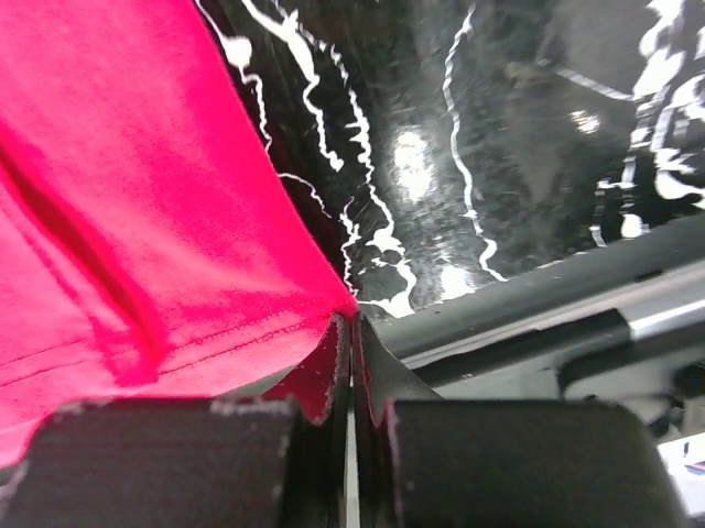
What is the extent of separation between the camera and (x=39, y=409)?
0.533ft

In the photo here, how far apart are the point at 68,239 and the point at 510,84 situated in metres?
0.14

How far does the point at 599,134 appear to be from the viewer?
0.13m

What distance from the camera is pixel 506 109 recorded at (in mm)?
121

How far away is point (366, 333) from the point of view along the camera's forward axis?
12.2cm

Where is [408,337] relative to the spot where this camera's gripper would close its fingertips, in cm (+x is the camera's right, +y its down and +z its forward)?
(2.4, 1.1, 4.0)

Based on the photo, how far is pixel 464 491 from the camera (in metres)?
0.03

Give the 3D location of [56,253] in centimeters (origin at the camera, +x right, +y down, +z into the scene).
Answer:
(-9.2, -0.5, 13.0)

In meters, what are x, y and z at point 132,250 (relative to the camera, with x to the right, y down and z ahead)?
(-0.069, -0.006, 0.131)

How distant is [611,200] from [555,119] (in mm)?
37

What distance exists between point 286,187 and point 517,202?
0.07 metres

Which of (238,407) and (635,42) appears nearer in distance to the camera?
(238,407)

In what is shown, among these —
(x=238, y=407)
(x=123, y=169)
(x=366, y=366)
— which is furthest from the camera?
(x=123, y=169)

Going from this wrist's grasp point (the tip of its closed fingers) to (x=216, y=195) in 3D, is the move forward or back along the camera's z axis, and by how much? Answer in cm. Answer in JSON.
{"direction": "back", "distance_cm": 2.4}

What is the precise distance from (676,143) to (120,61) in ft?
0.52

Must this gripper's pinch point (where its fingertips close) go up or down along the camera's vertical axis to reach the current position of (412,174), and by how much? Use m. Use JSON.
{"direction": "up", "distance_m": 0.048}

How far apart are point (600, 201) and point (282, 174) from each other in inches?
4.04

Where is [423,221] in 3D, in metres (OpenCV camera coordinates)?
(0.022, -0.015, 0.140)

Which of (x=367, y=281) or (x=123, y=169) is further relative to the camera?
(x=367, y=281)

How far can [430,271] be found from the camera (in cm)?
15.1

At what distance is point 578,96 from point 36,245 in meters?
0.16

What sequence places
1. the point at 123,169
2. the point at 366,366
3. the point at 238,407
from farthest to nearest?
the point at 123,169, the point at 366,366, the point at 238,407

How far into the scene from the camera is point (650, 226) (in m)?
0.15

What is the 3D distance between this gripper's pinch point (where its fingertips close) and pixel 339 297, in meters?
0.01

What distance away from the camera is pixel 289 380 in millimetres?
90

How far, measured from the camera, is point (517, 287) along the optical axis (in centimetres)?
17.8

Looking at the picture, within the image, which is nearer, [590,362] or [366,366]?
[366,366]
